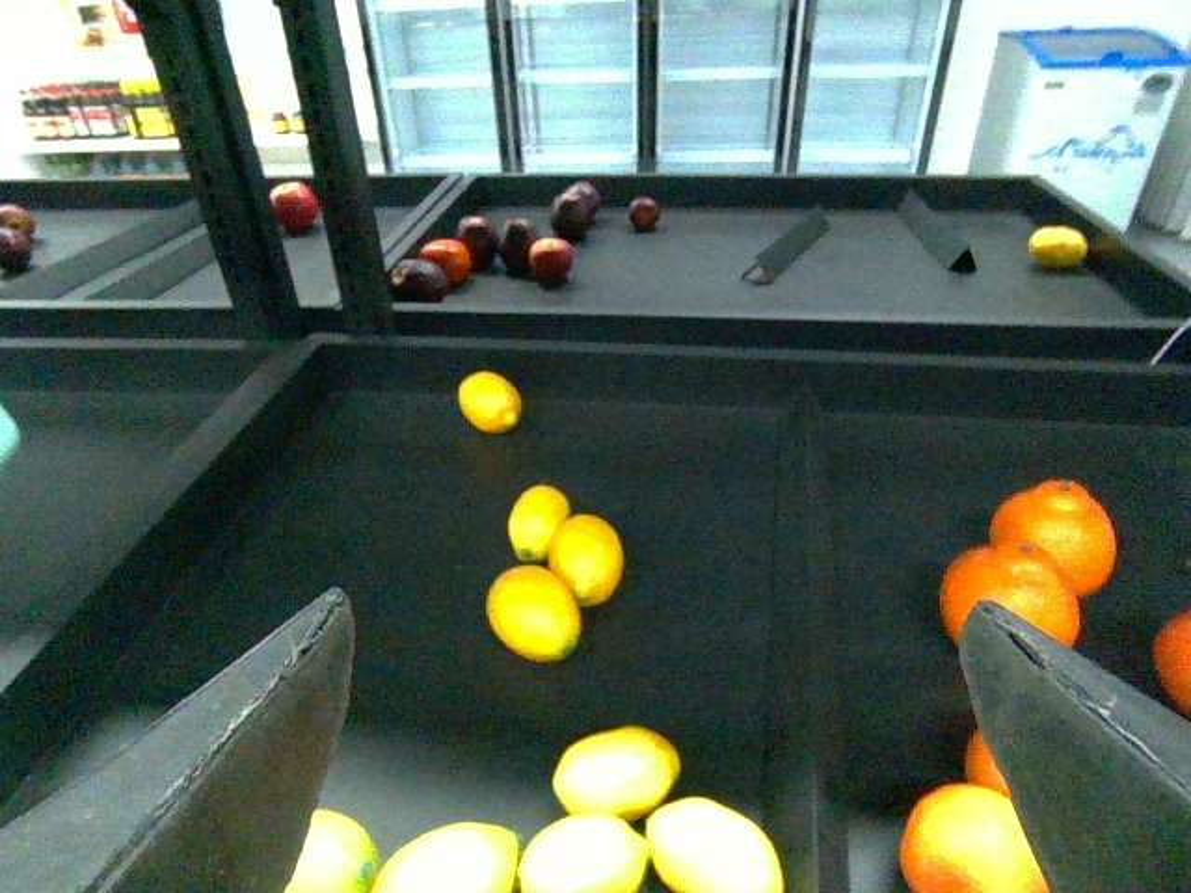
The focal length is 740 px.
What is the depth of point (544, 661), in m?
0.595
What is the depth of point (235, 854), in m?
0.073
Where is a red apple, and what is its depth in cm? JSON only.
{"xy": [551, 255], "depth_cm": 124.9}
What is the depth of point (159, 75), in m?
0.807
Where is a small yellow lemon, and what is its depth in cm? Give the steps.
Pixel: (535, 618)
Edge pixels: (497, 577), (570, 650)
Apparent span = sqrt((570 - 497)^2 + (650 - 577)^2) = 103 px
Physical span ≈ 8.5 cm
Distance = focal length * physical span / apparent span = 740 * 8.5 / 103 = 61.1 cm
